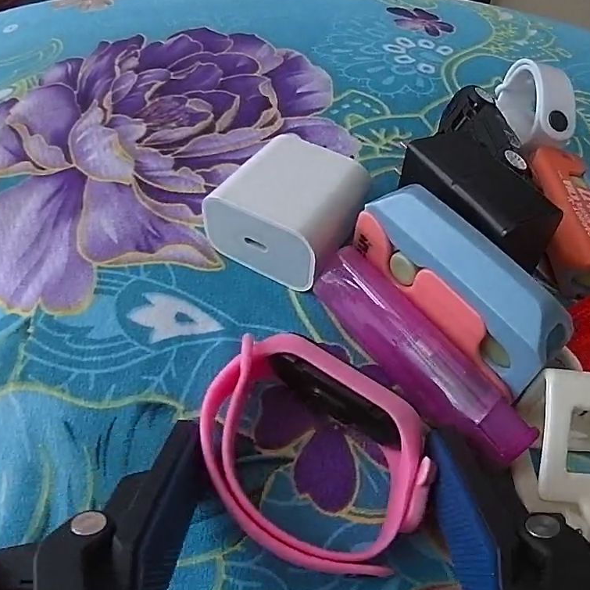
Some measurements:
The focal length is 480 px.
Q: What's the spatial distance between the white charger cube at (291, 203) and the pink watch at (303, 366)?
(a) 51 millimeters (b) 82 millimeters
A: (a) 51 millimeters
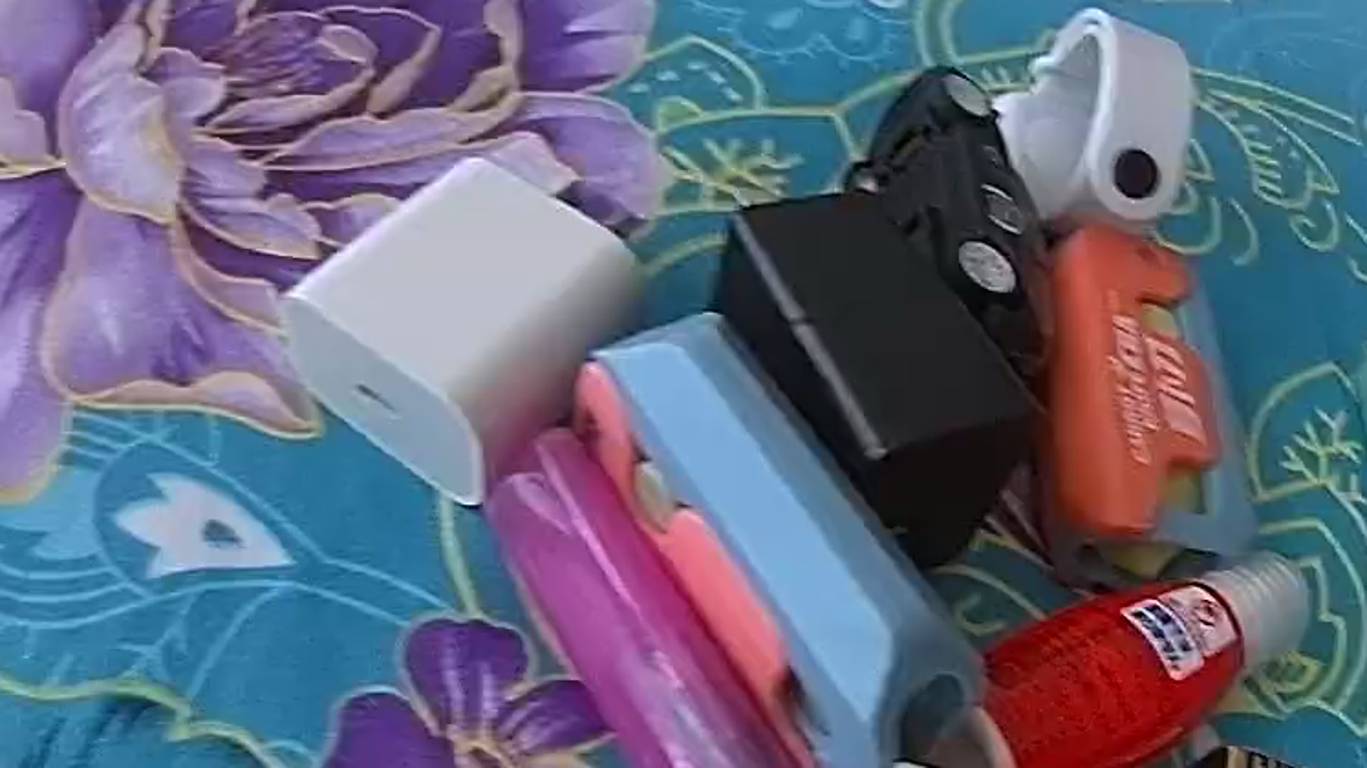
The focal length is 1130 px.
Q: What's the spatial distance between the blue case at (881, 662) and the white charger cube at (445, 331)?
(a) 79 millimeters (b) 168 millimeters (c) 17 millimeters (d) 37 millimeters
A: (a) 79 millimeters
